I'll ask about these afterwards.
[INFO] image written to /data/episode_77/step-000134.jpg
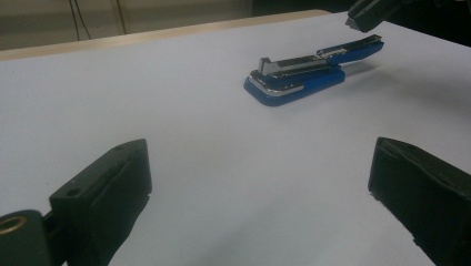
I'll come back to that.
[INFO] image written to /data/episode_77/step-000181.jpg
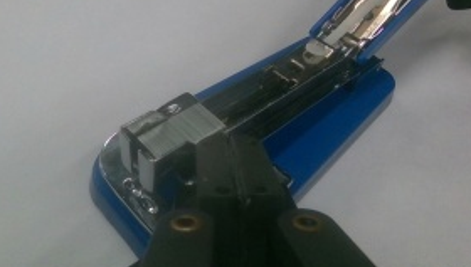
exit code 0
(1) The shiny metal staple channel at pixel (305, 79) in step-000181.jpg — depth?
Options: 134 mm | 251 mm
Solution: 134 mm
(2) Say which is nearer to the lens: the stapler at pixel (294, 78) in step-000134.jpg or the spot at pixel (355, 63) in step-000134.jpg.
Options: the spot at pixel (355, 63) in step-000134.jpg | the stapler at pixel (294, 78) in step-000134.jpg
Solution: the stapler at pixel (294, 78) in step-000134.jpg
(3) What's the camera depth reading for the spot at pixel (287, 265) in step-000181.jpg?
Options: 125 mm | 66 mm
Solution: 66 mm
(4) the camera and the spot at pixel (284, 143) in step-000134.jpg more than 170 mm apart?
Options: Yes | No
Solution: Yes
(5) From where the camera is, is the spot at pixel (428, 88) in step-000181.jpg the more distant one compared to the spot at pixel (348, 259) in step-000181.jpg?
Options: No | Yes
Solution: Yes
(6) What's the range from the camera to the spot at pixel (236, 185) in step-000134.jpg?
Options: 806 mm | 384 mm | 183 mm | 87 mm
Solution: 183 mm
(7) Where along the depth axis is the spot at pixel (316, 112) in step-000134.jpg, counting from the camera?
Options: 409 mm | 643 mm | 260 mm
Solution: 260 mm
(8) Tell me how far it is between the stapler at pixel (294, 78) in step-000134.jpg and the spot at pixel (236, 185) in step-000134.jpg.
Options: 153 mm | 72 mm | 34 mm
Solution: 153 mm
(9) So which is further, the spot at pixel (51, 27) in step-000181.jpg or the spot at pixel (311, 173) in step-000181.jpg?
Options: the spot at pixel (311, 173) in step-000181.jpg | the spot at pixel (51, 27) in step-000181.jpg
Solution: the spot at pixel (51, 27) in step-000181.jpg
